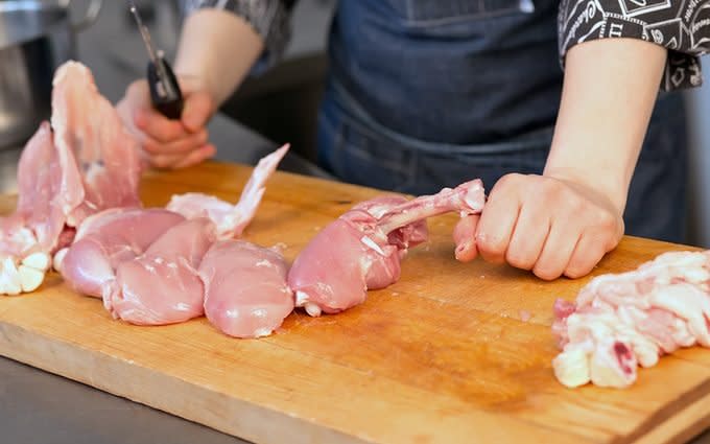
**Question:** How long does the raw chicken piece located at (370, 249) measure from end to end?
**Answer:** About 0.15 meters

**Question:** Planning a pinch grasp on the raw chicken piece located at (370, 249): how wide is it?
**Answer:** About 0.06 meters

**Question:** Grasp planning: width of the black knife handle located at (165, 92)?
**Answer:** About 0.03 meters

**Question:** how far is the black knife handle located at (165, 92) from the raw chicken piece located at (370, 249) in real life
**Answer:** About 0.37 meters

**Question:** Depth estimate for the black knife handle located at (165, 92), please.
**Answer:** About 1.51 meters

